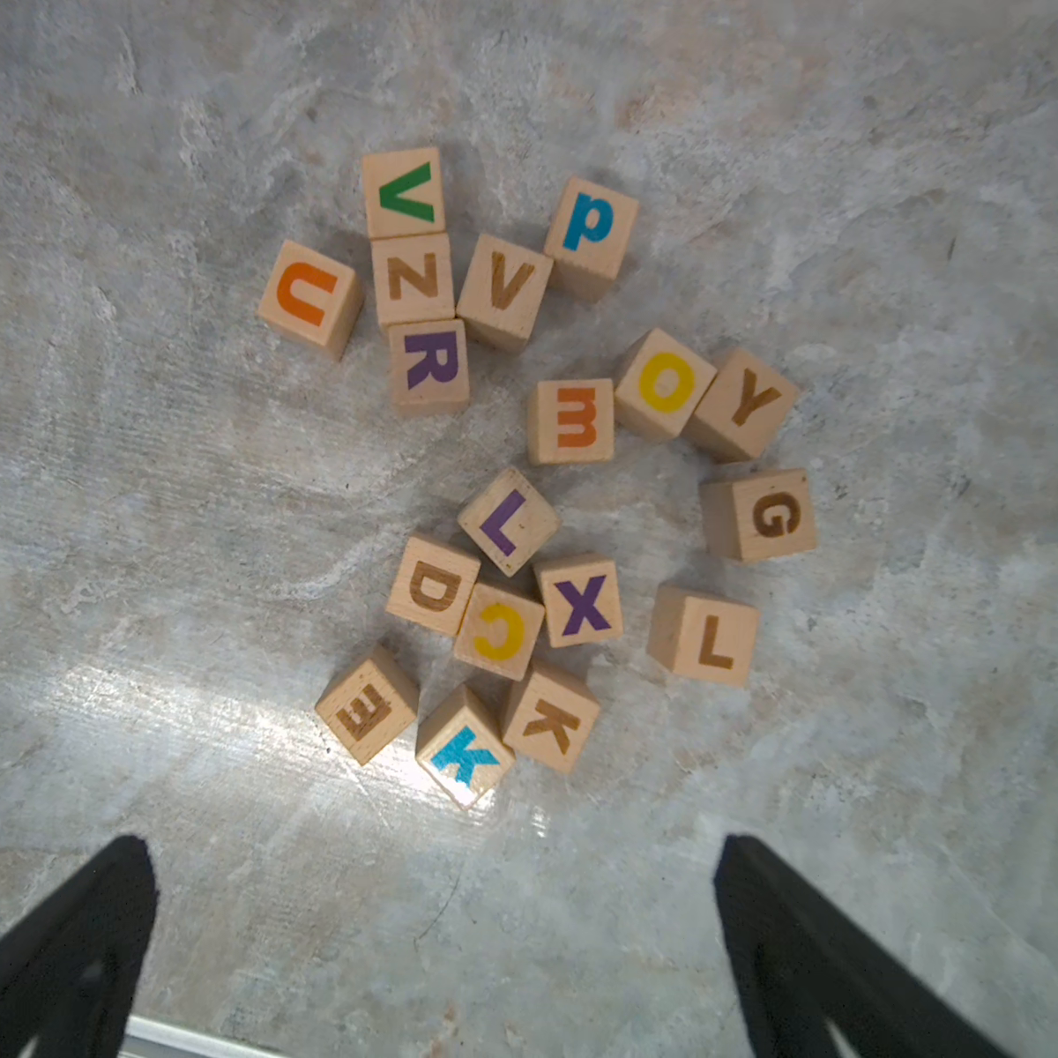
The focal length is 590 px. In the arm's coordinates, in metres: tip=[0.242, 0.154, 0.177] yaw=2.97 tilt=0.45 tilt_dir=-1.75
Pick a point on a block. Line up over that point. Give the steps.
Block: at (315, 292)
Going straight down, the gripper lands at: (447, 645)
Gap right in the image ~ -0.051 m
Gap up in the image ~ 0.132 m
Image right, in the arm's axes = (cos(yaw), sin(yaw)) = (cos(2.97), sin(2.97)) = (-0.985, 0.171)
Image up, in the arm's axes = (-sin(yaw), cos(yaw)) = (-0.171, -0.985)
Move = gap right * image right + gap up * image up = -0.051 * (-0.985, 0.171) + 0.132 * (-0.171, -0.985) = (0.028, -0.139) m
Target = tip + move = (0.242, 0.154) + (0.028, -0.139) = (0.270, 0.015) m
Length of the move = sqrt(0.028**2 + (-0.139)**2) = 0.142 m
Lined up to begin with (within 0.02 m)? 0.142 >= 0.02, so no
